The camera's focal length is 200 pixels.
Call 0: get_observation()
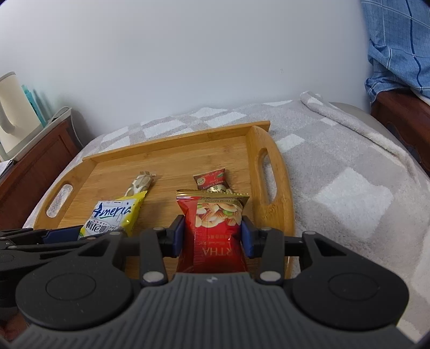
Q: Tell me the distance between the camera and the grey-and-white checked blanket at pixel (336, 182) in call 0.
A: 0.209 metres
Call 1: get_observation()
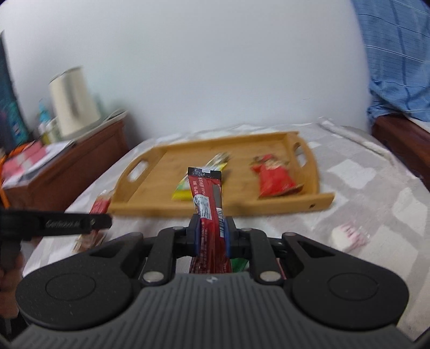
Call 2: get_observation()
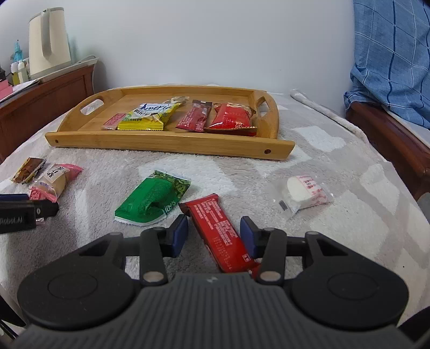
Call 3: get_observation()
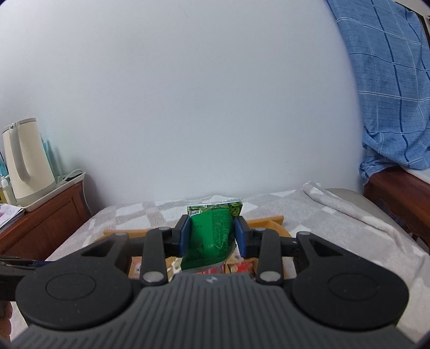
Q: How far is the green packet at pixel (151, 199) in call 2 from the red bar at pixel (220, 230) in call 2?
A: 0.064 metres
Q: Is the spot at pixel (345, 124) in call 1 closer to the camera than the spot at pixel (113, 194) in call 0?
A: no
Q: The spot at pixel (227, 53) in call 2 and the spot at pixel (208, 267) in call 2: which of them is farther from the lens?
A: the spot at pixel (227, 53) in call 2
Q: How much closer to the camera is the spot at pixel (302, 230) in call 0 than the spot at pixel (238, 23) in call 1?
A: 0.346 metres
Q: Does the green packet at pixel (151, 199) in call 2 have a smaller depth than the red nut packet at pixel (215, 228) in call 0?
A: no
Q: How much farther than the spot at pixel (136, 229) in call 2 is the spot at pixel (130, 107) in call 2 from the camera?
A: 0.202 metres
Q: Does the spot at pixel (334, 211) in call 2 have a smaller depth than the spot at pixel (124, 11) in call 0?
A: yes
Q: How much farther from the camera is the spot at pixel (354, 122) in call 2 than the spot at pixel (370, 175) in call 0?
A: 0.307 metres
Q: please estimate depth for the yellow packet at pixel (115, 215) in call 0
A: 0.189 metres
